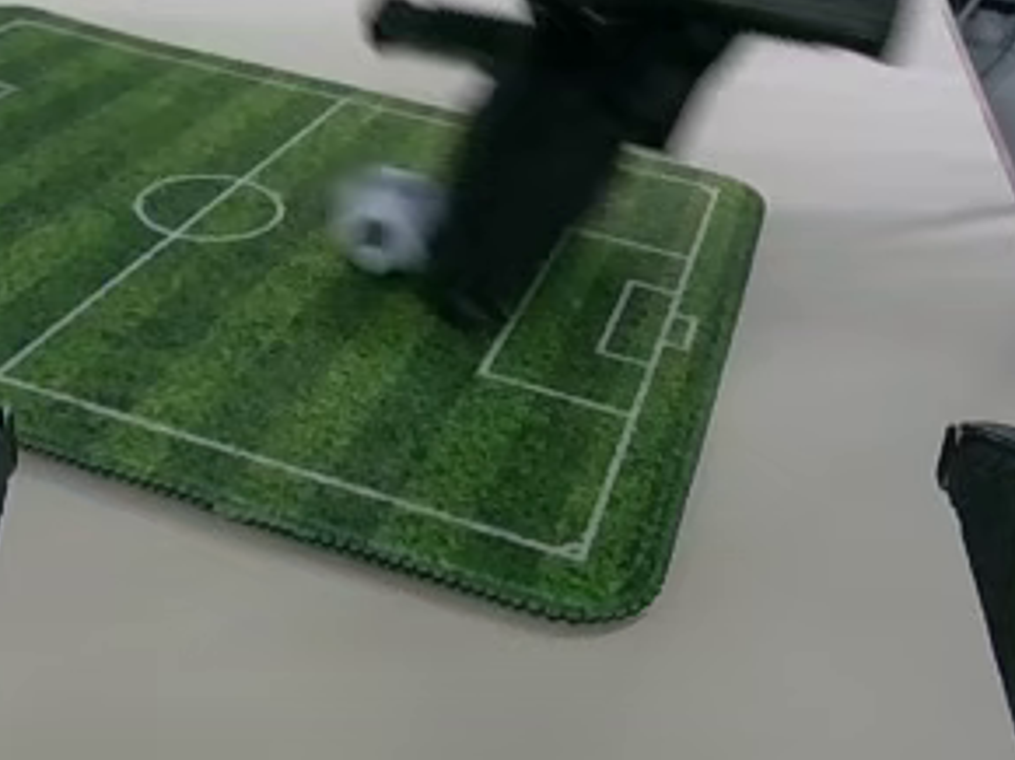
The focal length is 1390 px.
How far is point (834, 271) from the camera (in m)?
0.33
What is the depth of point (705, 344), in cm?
28.3
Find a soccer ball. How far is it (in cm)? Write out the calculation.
Pixel: (386, 204)
Endpoints: (334, 222), (439, 222)
Span in the image = 439 - 334 = 105 px
Actual span ~ 2.2 cm
Distance = focal length * actual span / span in the image = 1390 * 2.2 / 105 = 29.1 cm
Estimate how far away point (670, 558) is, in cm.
22.2
